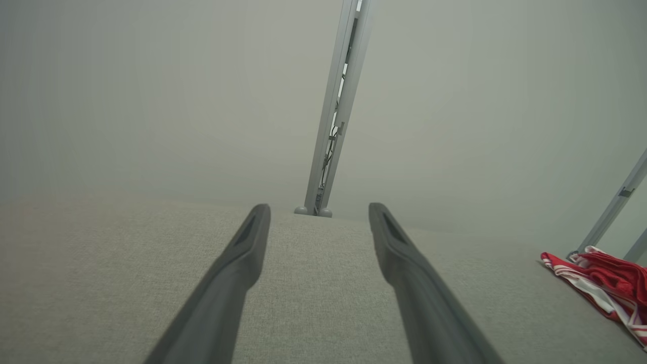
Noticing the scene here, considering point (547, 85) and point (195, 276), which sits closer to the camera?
point (195, 276)

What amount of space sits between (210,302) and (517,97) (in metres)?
0.872

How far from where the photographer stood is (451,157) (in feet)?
2.368

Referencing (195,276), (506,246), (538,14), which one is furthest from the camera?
(538,14)

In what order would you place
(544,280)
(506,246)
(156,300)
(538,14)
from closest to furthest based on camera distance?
(156,300)
(544,280)
(506,246)
(538,14)

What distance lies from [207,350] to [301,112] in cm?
63.1

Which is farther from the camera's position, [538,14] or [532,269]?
[538,14]

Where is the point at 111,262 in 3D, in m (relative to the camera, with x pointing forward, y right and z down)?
(0.258, -0.227, 0.075)

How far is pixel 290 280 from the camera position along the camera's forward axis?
0.917 ft

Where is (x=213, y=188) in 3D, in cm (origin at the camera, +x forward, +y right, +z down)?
(70.3, -31.2, -1.0)

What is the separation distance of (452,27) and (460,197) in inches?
18.85

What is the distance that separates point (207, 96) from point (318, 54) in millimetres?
289

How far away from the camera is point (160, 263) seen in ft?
0.883

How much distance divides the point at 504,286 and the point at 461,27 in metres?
0.594

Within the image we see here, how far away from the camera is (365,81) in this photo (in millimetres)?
628

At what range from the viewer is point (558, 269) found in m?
0.412

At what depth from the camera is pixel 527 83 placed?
0.645 meters

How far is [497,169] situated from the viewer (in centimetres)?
74.4

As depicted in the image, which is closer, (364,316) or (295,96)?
(364,316)

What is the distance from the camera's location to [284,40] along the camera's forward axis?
0.566m

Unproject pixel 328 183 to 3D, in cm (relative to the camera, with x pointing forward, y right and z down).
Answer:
(73.6, 1.8, -2.6)

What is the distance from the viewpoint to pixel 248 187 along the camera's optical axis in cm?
71.0

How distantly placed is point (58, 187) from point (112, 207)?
528mm
